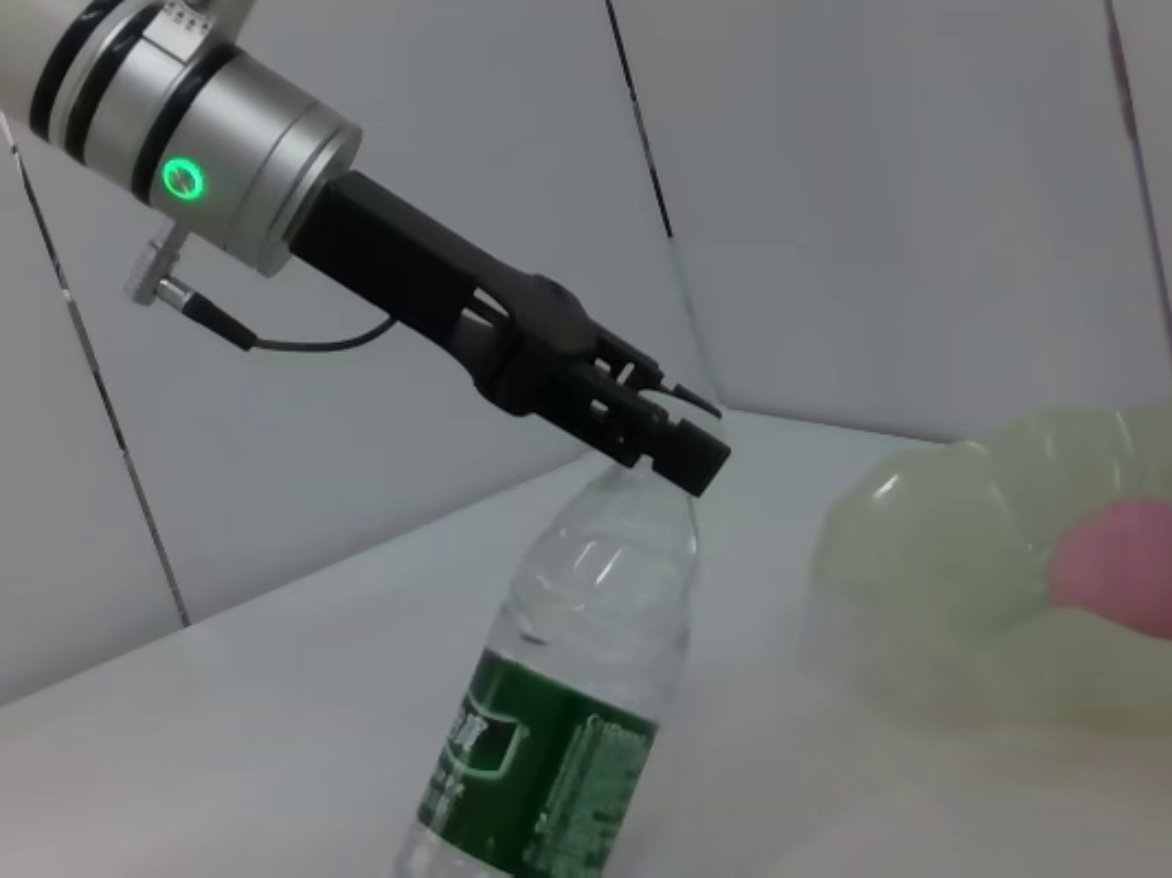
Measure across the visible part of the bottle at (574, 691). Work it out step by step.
Physical size ≈ 5.5 cm
Opposite edges: (484, 655), (657, 724)
Apparent size = √((657 − 484)² + (724 − 655)²) = 186 px
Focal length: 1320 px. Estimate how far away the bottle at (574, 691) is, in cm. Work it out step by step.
Distance from the camera = focal length × physical size / apparent size = 1320 × 5.5 / 186 = 39.0 cm
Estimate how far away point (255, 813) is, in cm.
56.3
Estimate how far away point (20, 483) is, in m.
0.797
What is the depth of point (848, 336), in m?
0.818
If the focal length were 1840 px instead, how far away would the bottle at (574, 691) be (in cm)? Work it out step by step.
Distance from the camera = focal length × physical size / apparent size = 1840 × 5.5 / 186 = 54.4 cm
